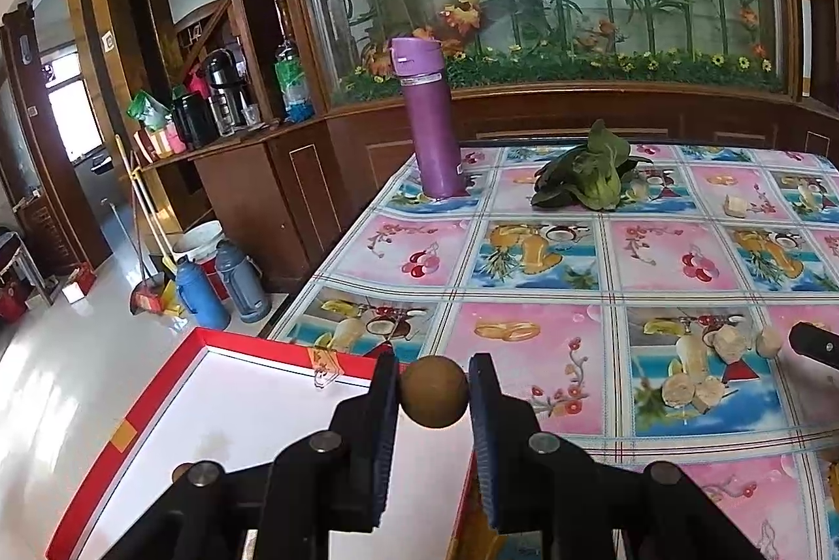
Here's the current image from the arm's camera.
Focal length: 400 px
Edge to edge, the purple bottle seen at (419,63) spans 0.054 metres.
